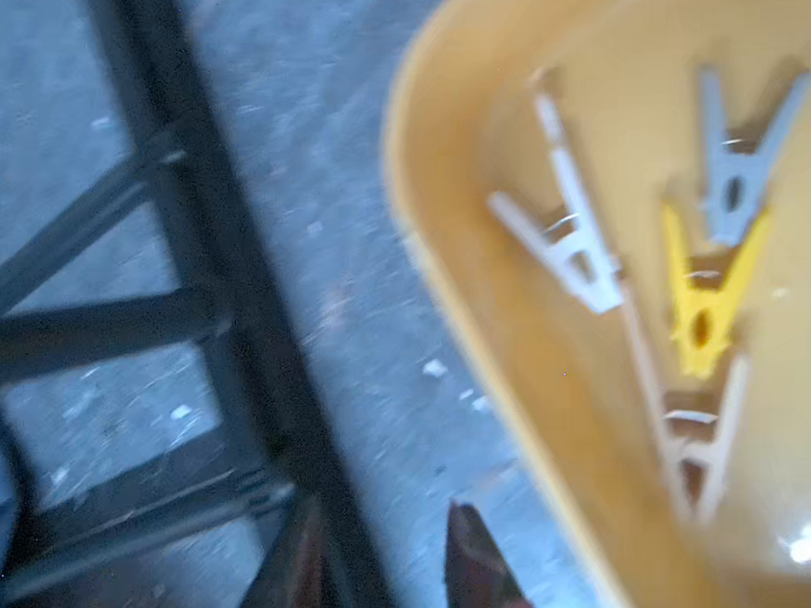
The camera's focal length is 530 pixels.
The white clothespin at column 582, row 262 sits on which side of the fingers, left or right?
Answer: right
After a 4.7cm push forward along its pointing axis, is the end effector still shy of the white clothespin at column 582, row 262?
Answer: yes
